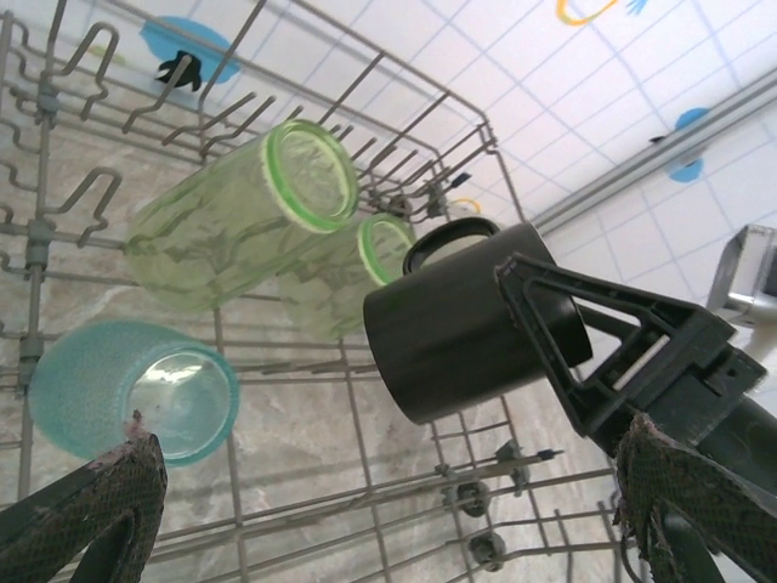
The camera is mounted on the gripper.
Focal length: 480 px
[request] Would the dish rack at pixel <95, 145> mostly fit inside a crop of the image's left half?
[a] no
[b] yes
[reply] [b] yes
[request] Does dragging the dish rack at pixel <95, 145> rightward take it away from the middle of the image?
[a] yes
[b] no
[reply] [b] no
